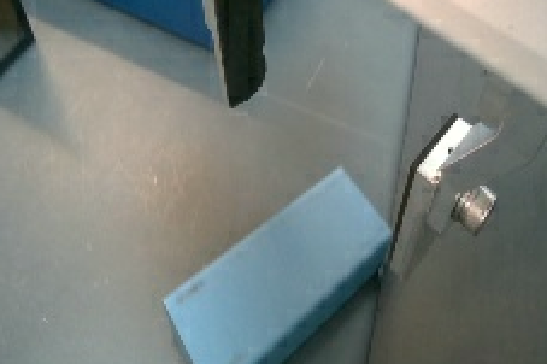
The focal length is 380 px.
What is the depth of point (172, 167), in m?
0.22
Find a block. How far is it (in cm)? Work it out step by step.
Pixel: (244, 314)
Endpoints: (190, 362), (377, 217)
Size in the image = √((377 - 190)² + (362 - 217)²) = 237 px
Physical size ≈ 9.8 cm
Depth = focal length × physical size / size in the image = 380 × 9.8 / 237 = 15.7 cm
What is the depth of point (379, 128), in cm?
24.9
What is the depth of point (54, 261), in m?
0.18
